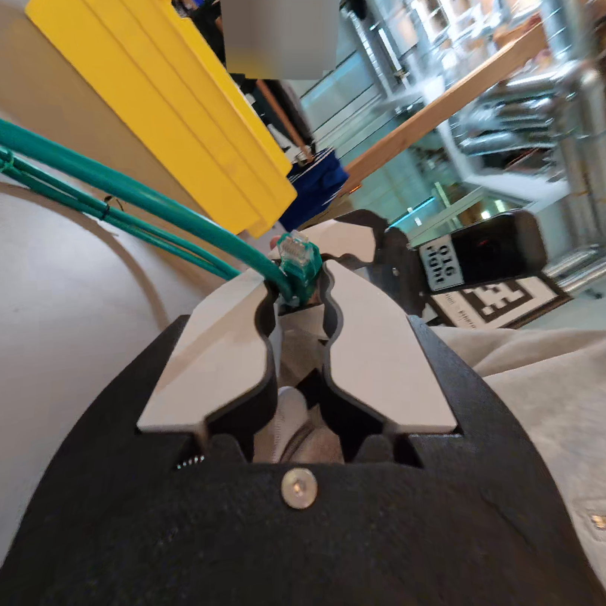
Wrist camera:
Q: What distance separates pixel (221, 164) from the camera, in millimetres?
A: 315 millimetres.
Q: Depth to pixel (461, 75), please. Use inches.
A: 127.9 inches.
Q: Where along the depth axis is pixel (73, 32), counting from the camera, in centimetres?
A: 25.3 centimetres.
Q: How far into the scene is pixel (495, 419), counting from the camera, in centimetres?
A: 6.6 centimetres.
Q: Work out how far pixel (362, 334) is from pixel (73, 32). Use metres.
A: 0.376 metres.
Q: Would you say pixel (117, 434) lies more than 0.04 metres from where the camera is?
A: Yes.
